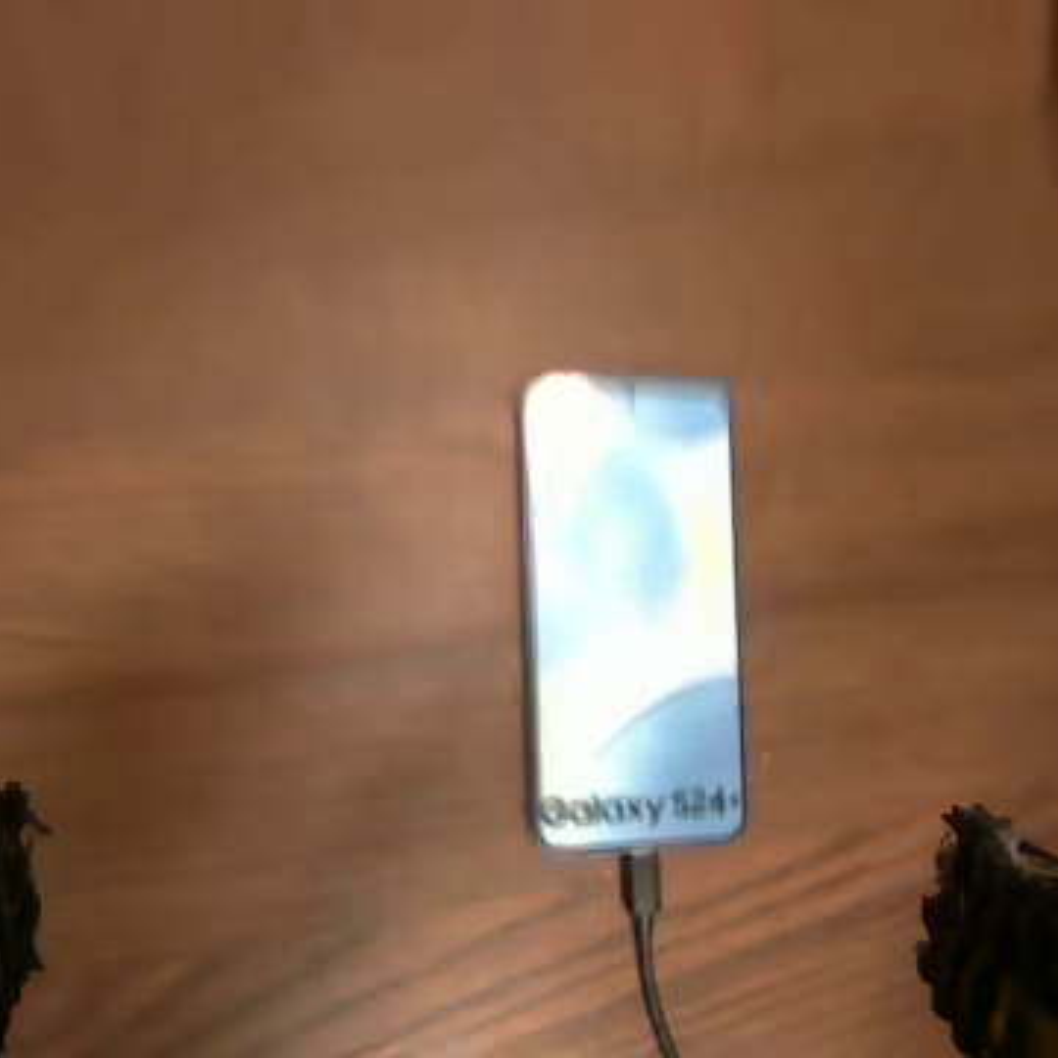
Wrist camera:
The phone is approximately 7.4 centimeters in width.
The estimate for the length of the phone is 16.2 centimeters.
